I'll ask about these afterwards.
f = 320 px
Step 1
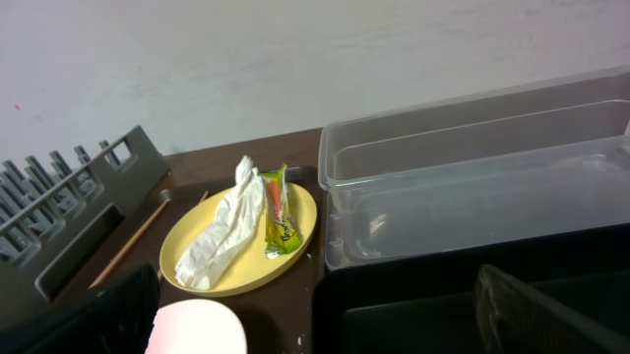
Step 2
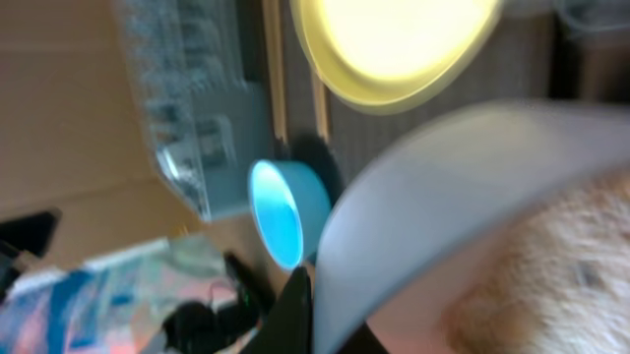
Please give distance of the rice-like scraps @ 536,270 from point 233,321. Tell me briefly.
It comes to 529 mm.

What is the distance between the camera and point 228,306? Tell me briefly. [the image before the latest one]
Point 228,306 sits about 302 mm away.

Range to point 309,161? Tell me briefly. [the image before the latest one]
Estimated at 516 mm.

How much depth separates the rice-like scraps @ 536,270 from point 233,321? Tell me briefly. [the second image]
It's 431 mm farther away.

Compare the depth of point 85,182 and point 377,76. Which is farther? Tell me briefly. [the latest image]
Point 85,182 is the more distant one.

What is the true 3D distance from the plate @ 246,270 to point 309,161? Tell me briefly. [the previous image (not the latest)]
roughly 229 mm

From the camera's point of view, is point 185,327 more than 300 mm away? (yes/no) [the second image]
yes

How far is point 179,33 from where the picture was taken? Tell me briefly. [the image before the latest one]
557 mm or so.

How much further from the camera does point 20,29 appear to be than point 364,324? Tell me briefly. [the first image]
My estimate is 326 mm.

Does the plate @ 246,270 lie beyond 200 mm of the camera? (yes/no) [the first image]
yes

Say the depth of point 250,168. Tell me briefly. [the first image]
It's about 444 mm away.

